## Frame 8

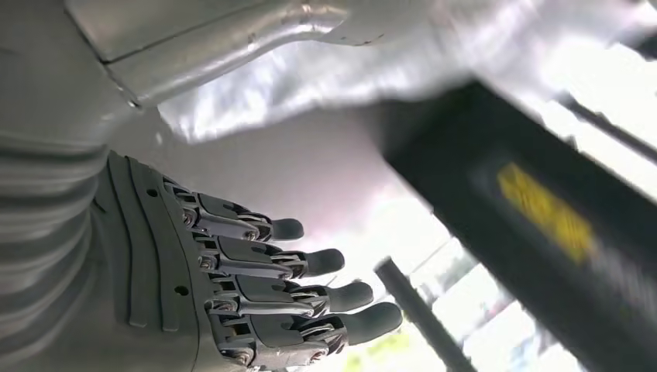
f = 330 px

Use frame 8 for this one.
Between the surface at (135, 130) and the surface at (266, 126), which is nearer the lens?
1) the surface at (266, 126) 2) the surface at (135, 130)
2
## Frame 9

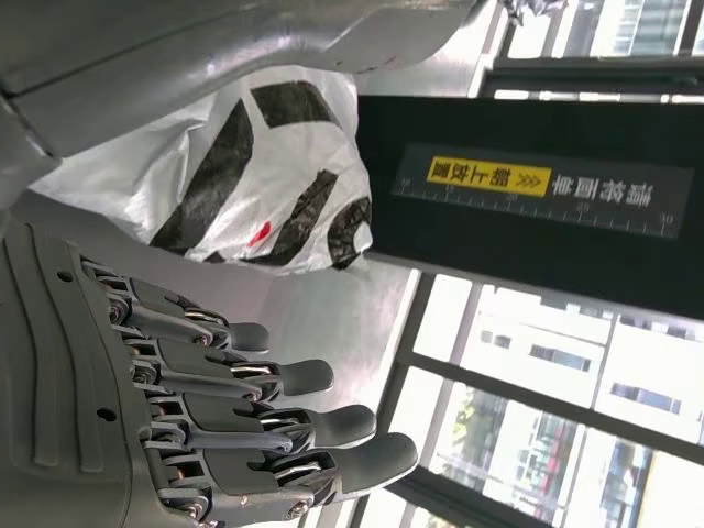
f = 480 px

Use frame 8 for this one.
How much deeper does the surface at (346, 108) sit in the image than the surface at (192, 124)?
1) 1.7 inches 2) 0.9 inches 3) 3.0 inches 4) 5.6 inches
3
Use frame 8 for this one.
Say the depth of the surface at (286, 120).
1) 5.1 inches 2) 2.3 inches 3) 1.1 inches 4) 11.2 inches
4
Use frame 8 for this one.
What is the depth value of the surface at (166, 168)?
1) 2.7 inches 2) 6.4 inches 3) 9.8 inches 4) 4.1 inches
3
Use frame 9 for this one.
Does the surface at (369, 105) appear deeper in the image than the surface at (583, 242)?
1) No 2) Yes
2
